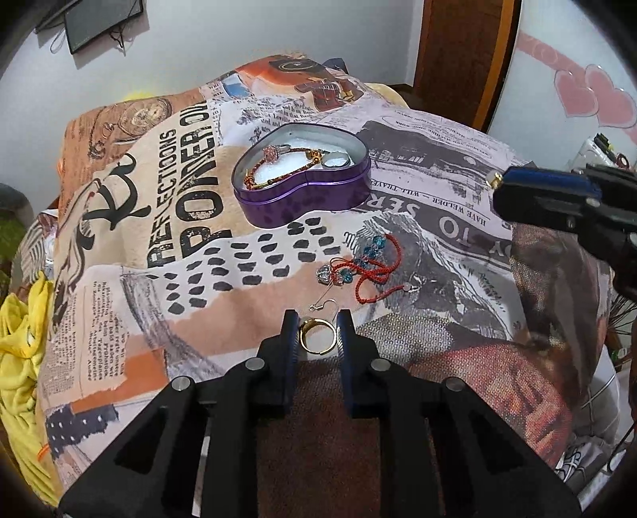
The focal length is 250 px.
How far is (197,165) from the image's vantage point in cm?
20.5

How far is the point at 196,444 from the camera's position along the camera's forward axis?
0.161 ft

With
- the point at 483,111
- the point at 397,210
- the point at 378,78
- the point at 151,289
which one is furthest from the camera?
the point at 378,78

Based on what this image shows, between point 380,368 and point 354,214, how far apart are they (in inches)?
4.51

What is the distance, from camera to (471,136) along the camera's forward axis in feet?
0.760

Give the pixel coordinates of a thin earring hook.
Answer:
[321, 305]

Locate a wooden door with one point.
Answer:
(458, 52)

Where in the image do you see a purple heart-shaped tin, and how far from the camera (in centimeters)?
[303, 199], 16.4 centimeters

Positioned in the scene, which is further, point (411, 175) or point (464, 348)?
point (411, 175)

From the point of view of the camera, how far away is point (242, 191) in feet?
0.491

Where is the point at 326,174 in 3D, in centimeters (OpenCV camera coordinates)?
(0.4, -5.3, 15.2)

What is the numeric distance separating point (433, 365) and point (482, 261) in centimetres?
7.7

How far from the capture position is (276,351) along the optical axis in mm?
86

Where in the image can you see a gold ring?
(317, 339)

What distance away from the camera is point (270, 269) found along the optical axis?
148 millimetres

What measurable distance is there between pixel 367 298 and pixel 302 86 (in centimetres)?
50.4

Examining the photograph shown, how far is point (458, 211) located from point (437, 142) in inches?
4.18

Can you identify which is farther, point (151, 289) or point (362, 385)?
point (151, 289)

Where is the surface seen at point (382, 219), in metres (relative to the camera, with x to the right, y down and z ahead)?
(0.042, -0.025, 0.160)

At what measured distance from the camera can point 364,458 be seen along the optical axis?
0.241 ft

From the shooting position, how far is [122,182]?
19.3 cm
